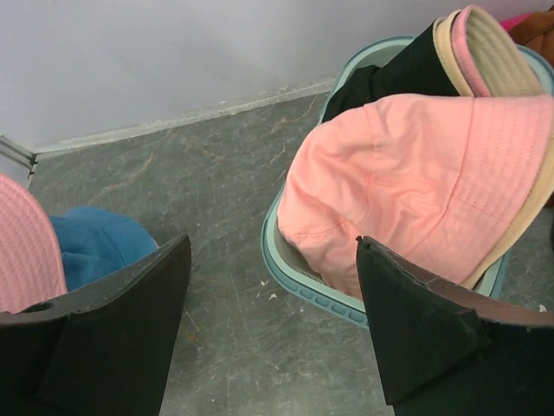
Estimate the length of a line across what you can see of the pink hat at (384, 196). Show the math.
True size ≈ 19.0 cm
Opposite edges: (282, 196), (527, 196)
Size in pixels = 527 - 282 = 245 px
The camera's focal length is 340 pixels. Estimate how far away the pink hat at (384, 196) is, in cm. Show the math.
Depth = focal length · true size / size in pixels = 340 · 19.0 / 245 = 26.4 cm
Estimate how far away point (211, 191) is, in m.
0.587
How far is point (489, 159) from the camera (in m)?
0.248
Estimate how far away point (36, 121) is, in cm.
72.2
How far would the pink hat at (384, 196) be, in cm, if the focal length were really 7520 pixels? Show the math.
Depth = focal length · true size / size in pixels = 7520 · 19.0 / 245 = 583.2 cm
